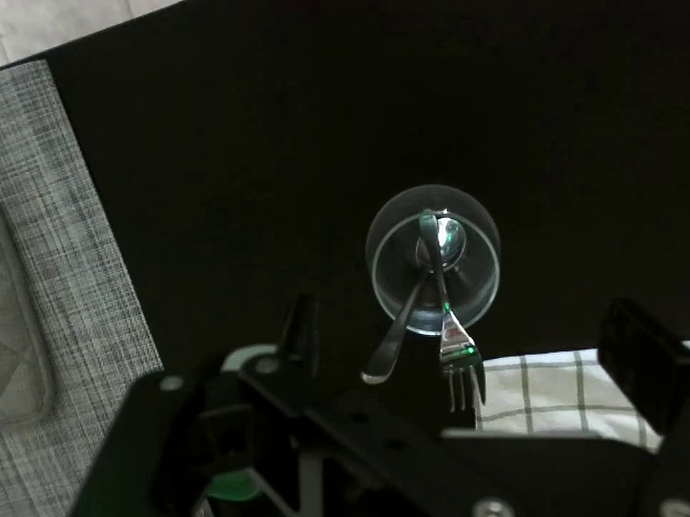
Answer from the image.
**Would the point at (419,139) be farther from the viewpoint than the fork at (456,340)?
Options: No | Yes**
Yes

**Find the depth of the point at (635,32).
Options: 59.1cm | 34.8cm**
34.8cm

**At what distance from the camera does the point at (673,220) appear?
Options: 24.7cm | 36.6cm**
36.6cm

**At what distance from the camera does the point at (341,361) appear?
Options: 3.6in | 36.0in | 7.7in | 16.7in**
16.7in

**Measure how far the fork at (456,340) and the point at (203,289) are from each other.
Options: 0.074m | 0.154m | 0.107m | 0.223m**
0.223m

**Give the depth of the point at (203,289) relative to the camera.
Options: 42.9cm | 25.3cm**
42.9cm

